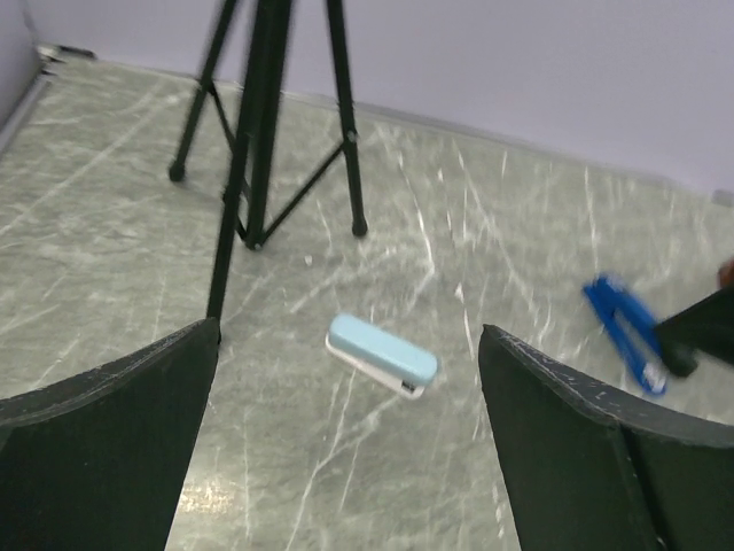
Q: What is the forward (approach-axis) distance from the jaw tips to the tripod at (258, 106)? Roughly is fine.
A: It's 18 cm.
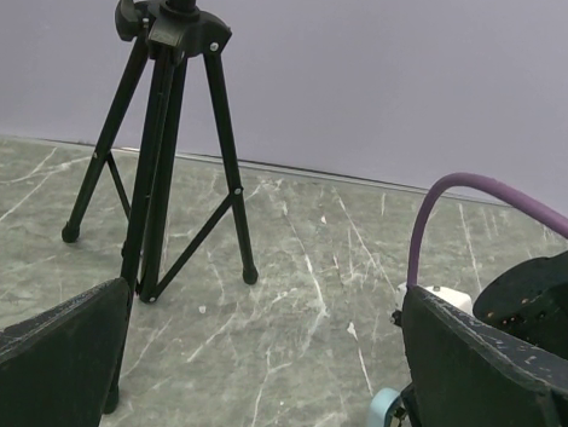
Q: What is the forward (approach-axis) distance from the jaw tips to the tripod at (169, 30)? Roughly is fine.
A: It's 21 cm.
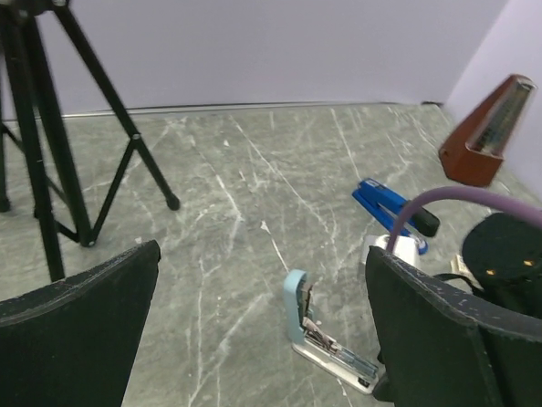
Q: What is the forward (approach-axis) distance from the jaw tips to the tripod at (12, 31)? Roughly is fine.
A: It's 15 cm.
